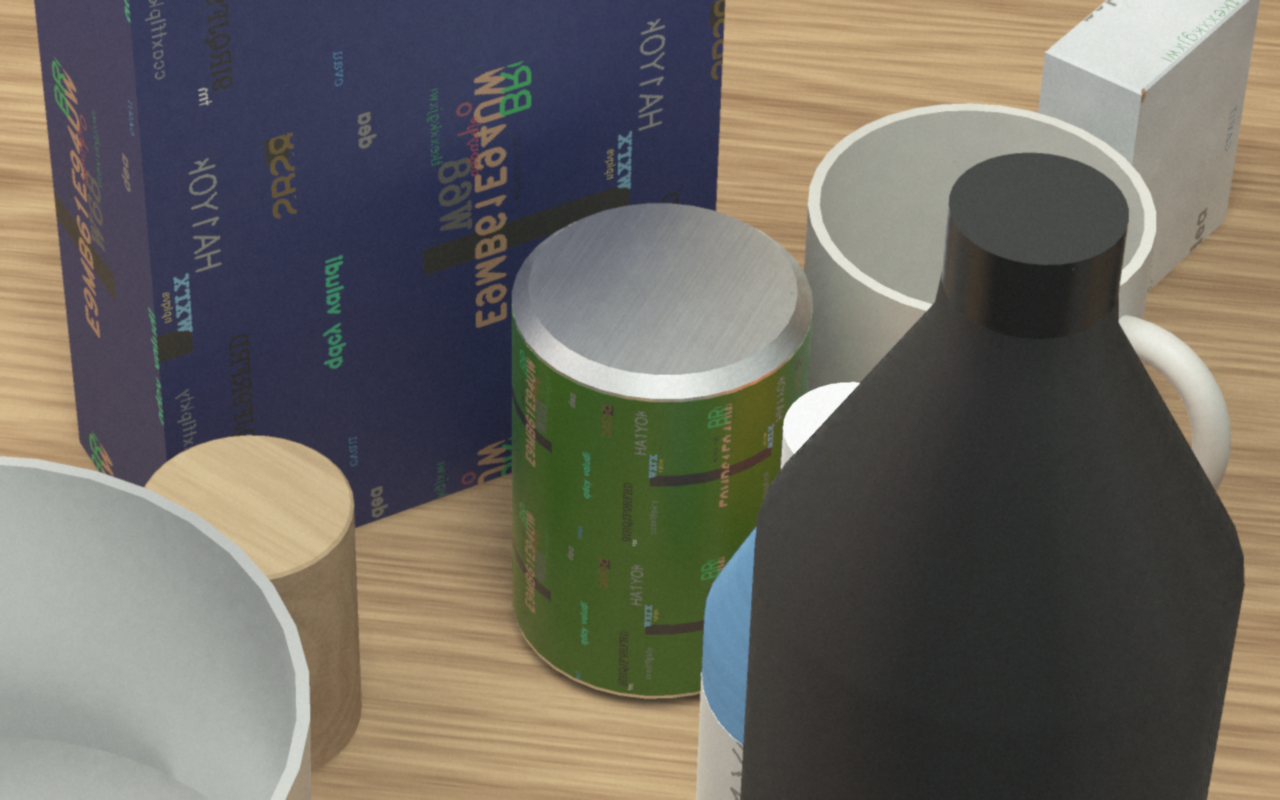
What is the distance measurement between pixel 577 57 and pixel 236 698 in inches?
7.26

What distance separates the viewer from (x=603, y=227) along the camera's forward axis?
943mm

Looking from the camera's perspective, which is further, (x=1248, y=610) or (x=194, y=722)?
(x=1248, y=610)

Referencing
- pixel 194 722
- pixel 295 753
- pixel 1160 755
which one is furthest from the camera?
pixel 194 722

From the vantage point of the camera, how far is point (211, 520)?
0.915 metres

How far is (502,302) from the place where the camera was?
99.4cm

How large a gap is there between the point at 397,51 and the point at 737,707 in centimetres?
20.6

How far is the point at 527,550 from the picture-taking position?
960 mm

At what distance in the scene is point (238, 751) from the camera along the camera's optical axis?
3.001 feet

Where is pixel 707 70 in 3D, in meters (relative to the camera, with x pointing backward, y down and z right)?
(-0.980, -0.085, 0.017)

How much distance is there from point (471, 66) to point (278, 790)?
0.209 metres

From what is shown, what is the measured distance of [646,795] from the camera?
0.948 metres

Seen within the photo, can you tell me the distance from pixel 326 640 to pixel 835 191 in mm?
191

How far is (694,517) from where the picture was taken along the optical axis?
927 mm

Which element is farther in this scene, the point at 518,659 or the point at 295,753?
the point at 518,659

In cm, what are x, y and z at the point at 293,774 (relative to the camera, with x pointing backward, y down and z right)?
(-82.2, 8.1, -7.5)

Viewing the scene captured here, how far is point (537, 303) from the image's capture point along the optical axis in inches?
36.22

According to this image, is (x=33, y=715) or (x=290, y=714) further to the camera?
(x=33, y=715)

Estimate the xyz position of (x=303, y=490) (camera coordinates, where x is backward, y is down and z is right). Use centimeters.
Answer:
(-92.4, 2.2, -8.2)

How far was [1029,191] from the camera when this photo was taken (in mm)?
631

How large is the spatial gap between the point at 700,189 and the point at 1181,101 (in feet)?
0.485

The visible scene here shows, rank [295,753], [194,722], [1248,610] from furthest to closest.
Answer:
[1248,610]
[194,722]
[295,753]

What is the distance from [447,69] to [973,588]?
1.086ft
